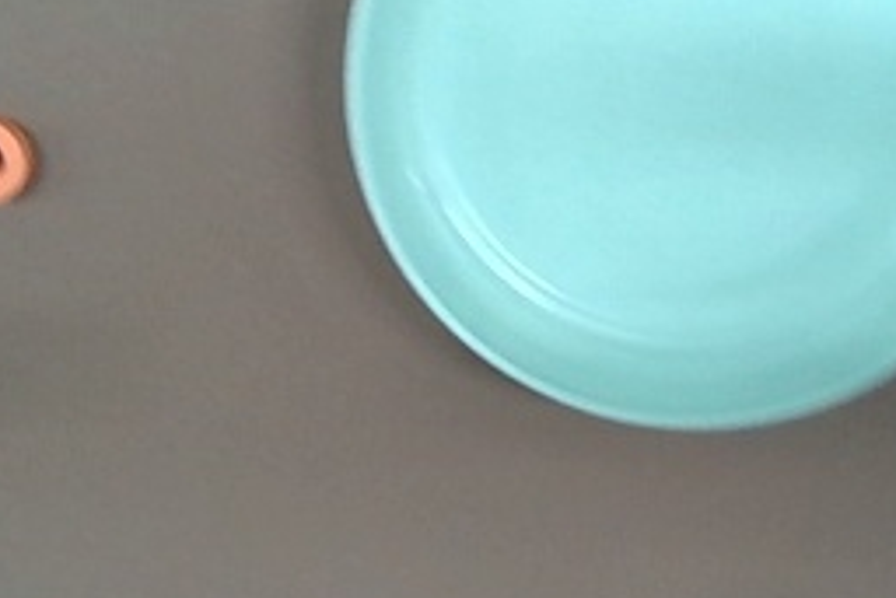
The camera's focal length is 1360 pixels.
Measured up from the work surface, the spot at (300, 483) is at 0.0 inches.
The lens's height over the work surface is 15.3 inches.
